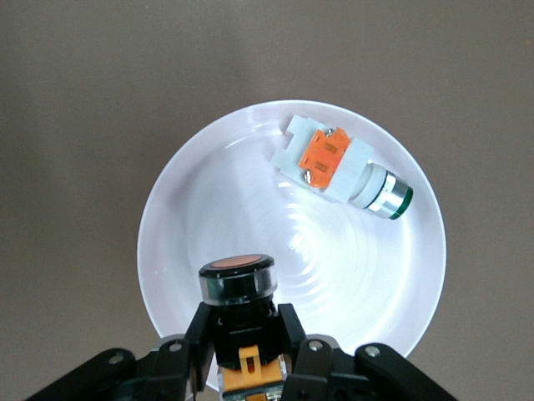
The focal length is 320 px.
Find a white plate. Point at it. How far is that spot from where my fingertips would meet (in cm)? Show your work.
Where the fingertips would meet: at (247, 319), depth: about 16.4 cm
White plate: at (360, 275), depth: about 21.0 cm
Ahead = object depth - fingertip depth = 21.0 - 16.4 = 4.6 cm
Right of the fingertips: about 7.0 cm
Down from the fingertips: about -1.2 cm
Total distance = sqrt(ahead^2 + right^2 + down^2) = sqrt(4.6^2 + 7.0^2 + (-1.2)^2) = 8.5 cm
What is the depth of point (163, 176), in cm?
18.9
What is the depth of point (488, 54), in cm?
21.3
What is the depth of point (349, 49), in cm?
20.8
